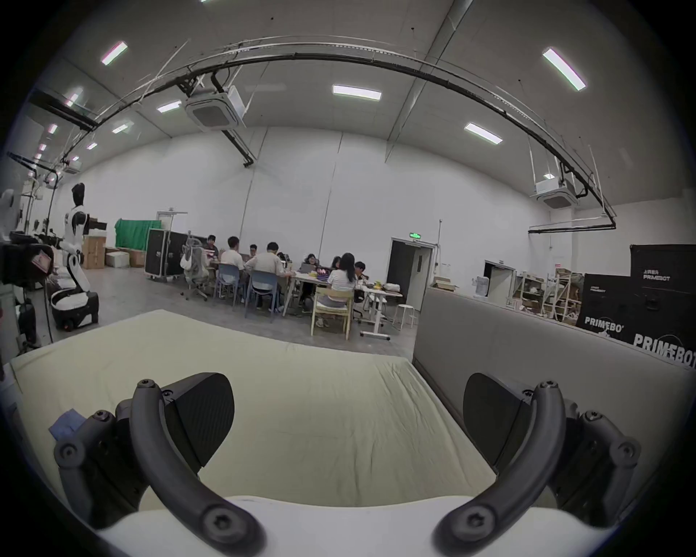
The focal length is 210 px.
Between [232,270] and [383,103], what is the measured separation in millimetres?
5497

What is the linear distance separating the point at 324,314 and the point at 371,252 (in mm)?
3128

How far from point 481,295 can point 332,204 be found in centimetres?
476.0

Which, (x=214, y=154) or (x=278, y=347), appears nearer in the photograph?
(x=278, y=347)

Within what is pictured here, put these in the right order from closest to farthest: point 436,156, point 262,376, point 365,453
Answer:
point 365,453
point 262,376
point 436,156

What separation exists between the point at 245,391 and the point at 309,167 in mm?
6505

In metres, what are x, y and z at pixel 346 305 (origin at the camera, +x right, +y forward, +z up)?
(-0.019, 3.047, -0.400)

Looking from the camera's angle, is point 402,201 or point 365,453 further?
point 402,201

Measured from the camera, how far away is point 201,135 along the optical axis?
5.27 m

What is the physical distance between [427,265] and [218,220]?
6.99 m

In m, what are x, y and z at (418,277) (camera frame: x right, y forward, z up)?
(2.405, 6.787, 0.045)

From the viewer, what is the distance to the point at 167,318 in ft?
3.67

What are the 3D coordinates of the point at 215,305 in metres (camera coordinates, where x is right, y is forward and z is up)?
(-2.438, 3.269, -0.495)

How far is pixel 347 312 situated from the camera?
118.24 inches

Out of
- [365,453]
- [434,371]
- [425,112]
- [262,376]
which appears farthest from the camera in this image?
[425,112]

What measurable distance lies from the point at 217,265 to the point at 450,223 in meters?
6.90

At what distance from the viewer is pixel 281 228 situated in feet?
19.30

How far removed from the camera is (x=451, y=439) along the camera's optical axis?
0.55m

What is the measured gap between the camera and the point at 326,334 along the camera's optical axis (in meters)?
3.05

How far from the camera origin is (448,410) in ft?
2.46

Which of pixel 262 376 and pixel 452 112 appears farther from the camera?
pixel 452 112

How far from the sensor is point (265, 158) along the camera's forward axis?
5.65 meters

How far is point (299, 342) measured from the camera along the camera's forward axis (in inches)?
101.13
